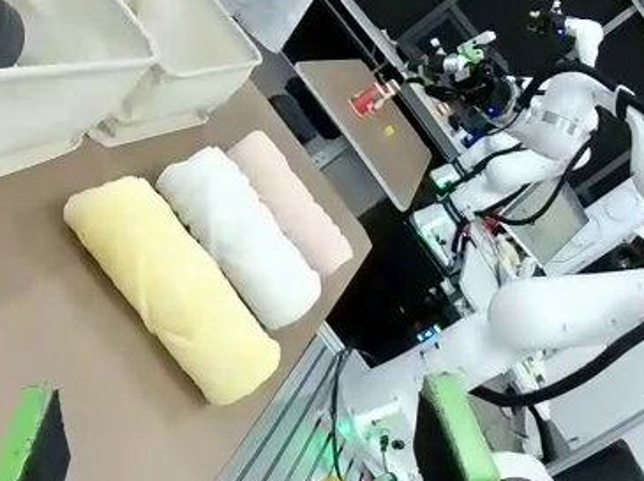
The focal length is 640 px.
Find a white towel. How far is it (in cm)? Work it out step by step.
Position in the image: (207, 191)
Opposite edges: (185, 163), (303, 314)
Size in pixels = sqrt((303 - 185)**2 + (314 - 163)**2) = 192 px
Real size ~ 20.3 cm
Distance from the camera = focal length * real size / size in pixels = 640 * 20.3 / 192 = 67.7 cm
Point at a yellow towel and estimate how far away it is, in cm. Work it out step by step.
Position in the image: (129, 228)
Opposite edges: (98, 188), (253, 389)
Size in pixels = sqrt((253 - 98)**2 + (389 - 188)**2) = 254 px
Real size ~ 21.3 cm
Distance from the camera = focal length * real size / size in pixels = 640 * 21.3 / 254 = 53.7 cm
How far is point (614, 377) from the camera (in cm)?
333.5
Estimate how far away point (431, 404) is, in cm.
13.1
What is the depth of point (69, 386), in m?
0.453
